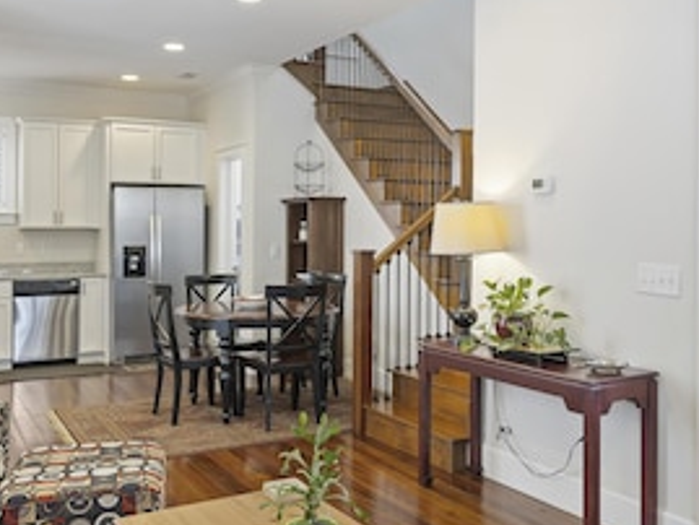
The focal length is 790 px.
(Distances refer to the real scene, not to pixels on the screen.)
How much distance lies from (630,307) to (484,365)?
2.35ft

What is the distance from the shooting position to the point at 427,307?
5.65 metres

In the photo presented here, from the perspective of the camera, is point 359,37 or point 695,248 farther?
point 359,37

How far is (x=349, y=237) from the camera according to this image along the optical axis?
6.97 metres

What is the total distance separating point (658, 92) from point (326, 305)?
2970mm

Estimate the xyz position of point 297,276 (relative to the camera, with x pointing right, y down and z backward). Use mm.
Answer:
(-469, 121, -7255)

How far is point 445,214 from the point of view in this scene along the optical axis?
4.18 metres

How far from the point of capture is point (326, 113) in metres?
7.11

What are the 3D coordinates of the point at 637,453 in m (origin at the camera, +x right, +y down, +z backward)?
(1.28, 0.84, -3.54)

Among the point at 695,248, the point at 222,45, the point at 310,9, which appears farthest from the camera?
the point at 222,45

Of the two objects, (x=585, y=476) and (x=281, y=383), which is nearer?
(x=585, y=476)

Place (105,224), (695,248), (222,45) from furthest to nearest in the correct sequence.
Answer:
(105,224)
(222,45)
(695,248)

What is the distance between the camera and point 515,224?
13.7 feet

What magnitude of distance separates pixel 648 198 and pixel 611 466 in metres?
1.24

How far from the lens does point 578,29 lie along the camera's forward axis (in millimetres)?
3785

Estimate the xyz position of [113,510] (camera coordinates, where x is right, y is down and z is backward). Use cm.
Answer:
(-84, 88, -286)

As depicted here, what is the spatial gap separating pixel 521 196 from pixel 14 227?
5909 mm

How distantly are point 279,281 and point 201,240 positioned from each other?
1172 millimetres

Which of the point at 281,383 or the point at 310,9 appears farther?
the point at 281,383

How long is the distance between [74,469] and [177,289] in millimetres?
5119

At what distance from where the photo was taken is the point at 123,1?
206 inches

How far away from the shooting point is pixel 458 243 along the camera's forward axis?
411cm

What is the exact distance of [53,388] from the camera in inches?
268
